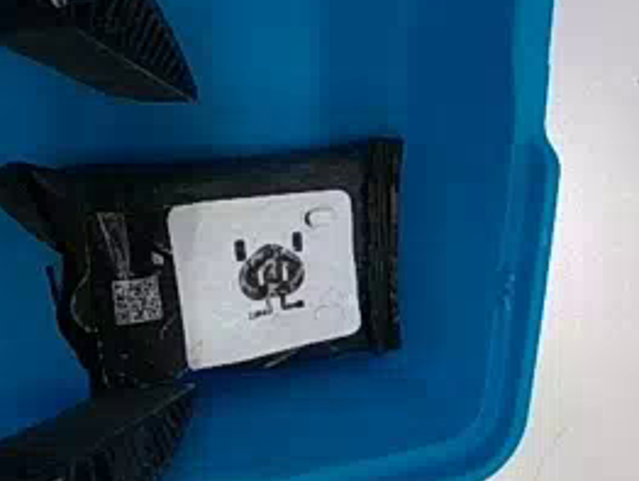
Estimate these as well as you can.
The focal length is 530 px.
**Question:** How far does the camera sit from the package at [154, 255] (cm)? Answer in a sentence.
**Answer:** The camera sees the package at [154, 255] at a depth of 16.7 centimeters.

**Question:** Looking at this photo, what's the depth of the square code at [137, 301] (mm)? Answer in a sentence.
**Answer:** The estimated depth of the square code at [137, 301] from the camera is 164 millimeters.

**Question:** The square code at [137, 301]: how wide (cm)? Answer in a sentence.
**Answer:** Measured across, the square code at [137, 301] comes to 1.3 centimeters.

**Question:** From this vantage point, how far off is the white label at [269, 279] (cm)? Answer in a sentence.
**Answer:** The z-distance from the camera to the white label at [269, 279] is 18.5 centimeters.

